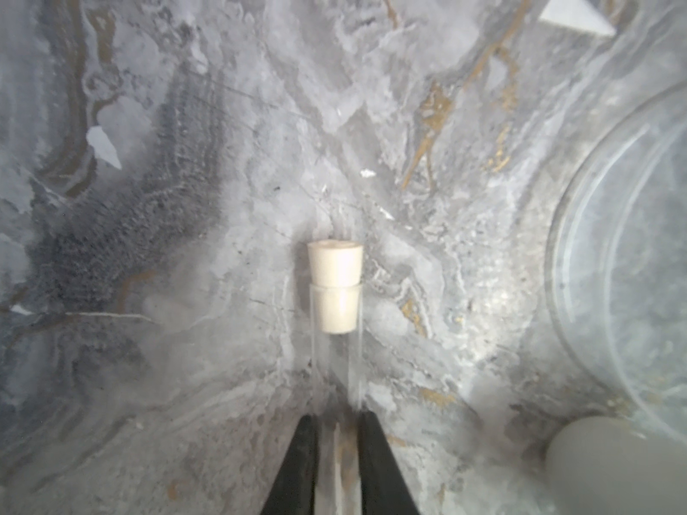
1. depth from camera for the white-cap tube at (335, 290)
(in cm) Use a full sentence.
The distance between the lens and the white-cap tube at (335, 290) is 7.7 cm.
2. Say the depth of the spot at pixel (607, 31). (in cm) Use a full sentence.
The distance between the lens and the spot at pixel (607, 31) is 7.5 cm.
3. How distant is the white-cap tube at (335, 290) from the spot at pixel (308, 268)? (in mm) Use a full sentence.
The spot at pixel (308, 268) and the white-cap tube at (335, 290) are 14 mm apart.
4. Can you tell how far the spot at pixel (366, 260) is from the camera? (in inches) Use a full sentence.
The spot at pixel (366, 260) sits 3.4 in from the camera.
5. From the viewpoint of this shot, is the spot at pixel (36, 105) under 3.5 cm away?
no
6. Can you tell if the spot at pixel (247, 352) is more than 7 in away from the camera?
no
